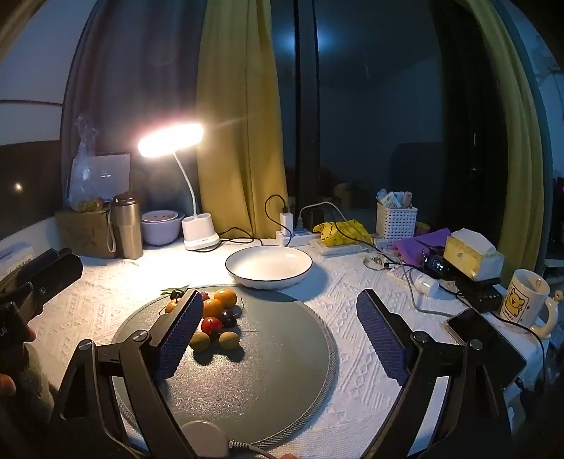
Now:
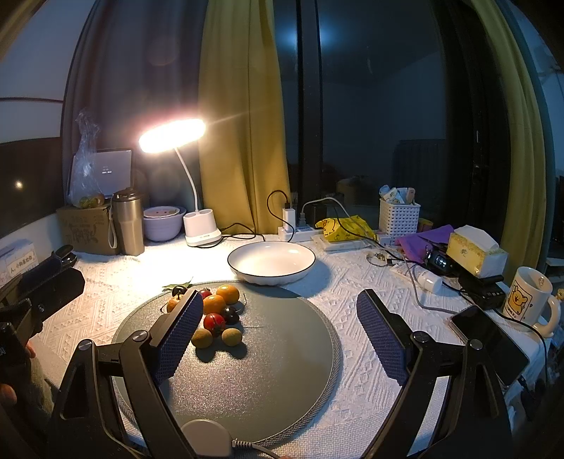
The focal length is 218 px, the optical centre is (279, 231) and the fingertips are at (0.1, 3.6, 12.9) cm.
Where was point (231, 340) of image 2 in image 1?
[228, 344]
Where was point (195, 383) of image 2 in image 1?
[192, 386]
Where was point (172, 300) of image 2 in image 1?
[170, 304]
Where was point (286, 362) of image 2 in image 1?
[282, 365]
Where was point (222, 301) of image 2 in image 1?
[220, 305]
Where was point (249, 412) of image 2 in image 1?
[246, 414]
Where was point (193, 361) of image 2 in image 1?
[191, 364]
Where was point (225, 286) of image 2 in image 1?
[222, 290]
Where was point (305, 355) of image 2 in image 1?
[301, 358]
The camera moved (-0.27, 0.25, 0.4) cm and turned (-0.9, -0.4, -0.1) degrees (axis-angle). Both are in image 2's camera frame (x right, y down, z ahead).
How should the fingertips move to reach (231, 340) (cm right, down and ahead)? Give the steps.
In image 1: (228, 344)
Lens distortion: too large to triangulate
Depth ≈ 23.5 cm
Right of the camera ≈ -5.8 cm
Down from the camera ≈ 13.2 cm
From the fingertips = (right, down, depth) - fingertips = (-5.8, 13.2, 23.5) - (0.1, 3.6, 12.9) = (-5.9, 9.6, 10.6) cm
Would the fingertips close on that exact spot? no
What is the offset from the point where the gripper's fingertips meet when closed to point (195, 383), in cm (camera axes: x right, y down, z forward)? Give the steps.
In image 1: (192, 386)
Lens distortion: too large to triangulate
Depth ≈ 17.9 cm
Right of the camera ≈ -9.1 cm
Down from the camera ≈ 16.5 cm
From the fingertips = (right, down, depth) - fingertips = (-9.1, 16.5, 17.9) - (0.1, 3.6, 12.9) = (-9.2, 12.9, 5.0) cm
Would the fingertips close on that exact spot? no
